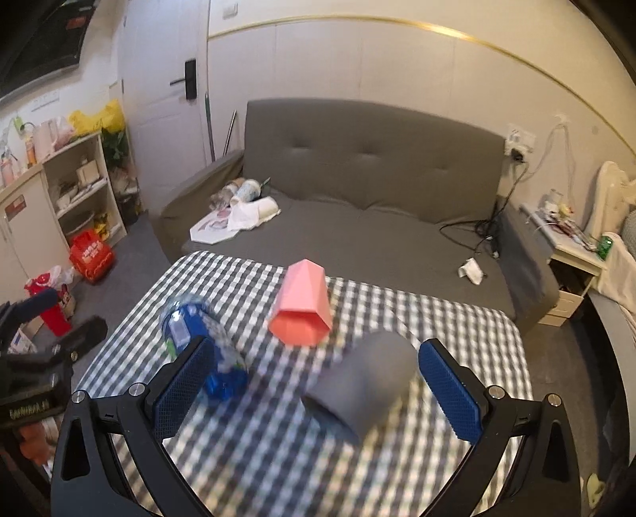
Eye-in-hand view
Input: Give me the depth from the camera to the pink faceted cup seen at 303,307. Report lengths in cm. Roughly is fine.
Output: Around 24 cm.
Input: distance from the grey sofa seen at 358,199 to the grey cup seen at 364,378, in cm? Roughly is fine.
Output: It's about 91 cm.
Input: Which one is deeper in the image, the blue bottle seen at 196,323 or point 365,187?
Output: I think point 365,187.
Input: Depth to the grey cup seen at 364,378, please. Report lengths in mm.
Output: That's 180 mm.
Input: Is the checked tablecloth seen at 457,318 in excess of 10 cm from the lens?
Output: Yes.
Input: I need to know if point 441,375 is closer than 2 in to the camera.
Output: No.
